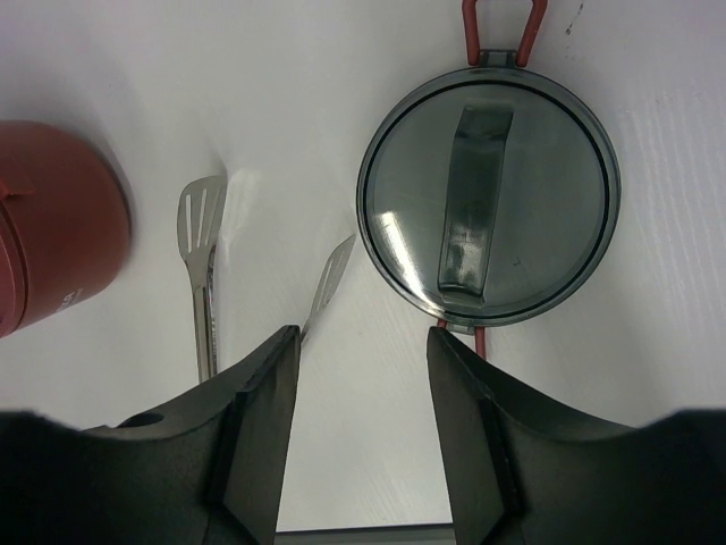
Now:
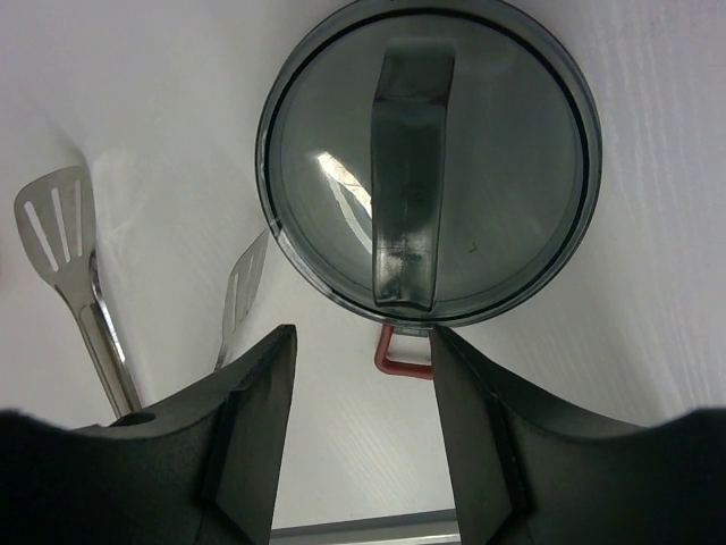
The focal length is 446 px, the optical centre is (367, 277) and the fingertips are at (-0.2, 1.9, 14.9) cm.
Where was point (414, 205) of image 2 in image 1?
[476, 212]
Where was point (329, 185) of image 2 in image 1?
[409, 203]
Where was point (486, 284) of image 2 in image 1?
[525, 292]
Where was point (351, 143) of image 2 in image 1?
[429, 173]
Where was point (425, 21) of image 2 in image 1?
[493, 88]
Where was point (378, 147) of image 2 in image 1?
[455, 167]
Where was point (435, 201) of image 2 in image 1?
[491, 210]
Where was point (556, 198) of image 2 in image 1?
[585, 223]
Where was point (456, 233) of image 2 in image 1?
[504, 249]
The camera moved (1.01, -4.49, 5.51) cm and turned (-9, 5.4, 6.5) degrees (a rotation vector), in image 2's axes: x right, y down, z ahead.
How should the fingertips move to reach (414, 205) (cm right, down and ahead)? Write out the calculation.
In image 1: (476, 212)
Lens distortion: small
With the camera's turn undone = (476, 212) rotated by (9, -5.4, -6.5) degrees = (423, 130)
Disparity in y = 130 - 205 = -75 px
Pixels from centre = 130 - 277 = -147 px
Depth = (focal length × move down - pixels from centre × move ahead) / disparity = (446 × (-4.49) - (-147) × 5.51) / (-75) = (-2002.54 - (-809.97)) / (-75) = -1192.57 / (-75) = 15.9 cm
Right of the camera = (x - centre x) × depth / focal length = (414 - 367) × 15.9 / 446 = 1.7 cm
Down from the camera = (y - centre y) × depth / focal length = (205 - 277) × 15.9 / 446 = -2.6 cm
Offset = (right, down, depth) - fingertips = (1.7, -2.6, 15.9) - (-0.2, 1.9, 14.9) = (1.9, -4.5, 1.0) cm
Would closing now pinch that exact spot? no
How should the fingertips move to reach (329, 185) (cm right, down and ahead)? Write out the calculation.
In image 1: (409, 203)
Lens distortion: small
With the camera's turn undone = (409, 203) rotated by (9, -5.4, -6.5) degrees = (355, 127)
Disparity in y = 127 - 185 = -58 px
Pixels from centre = 127 - 277 = -150 px
Depth = (focal length × move down - pixels from centre × move ahead) / disparity = (446 × (-4.49) - (-150) × 5.51) / (-58) = (-2002.54 - (-826.5)) / (-58) = -1176.04 / (-58) = 20.3 cm
Right of the camera = (x - centre x) × depth / focal length = (329 - 367) × 20.3 / 446 = -1.7 cm
Down from the camera = (y - centre y) × depth / focal length = (185 - 277) × 20.3 / 446 = -4.2 cm
Offset = (right, down, depth) - fingertips = (-1.7, -4.2, 20.3) - (-0.2, 1.9, 14.9) = (-1.5, -6.1, 5.4) cm
Would closing now pinch that exact spot? no
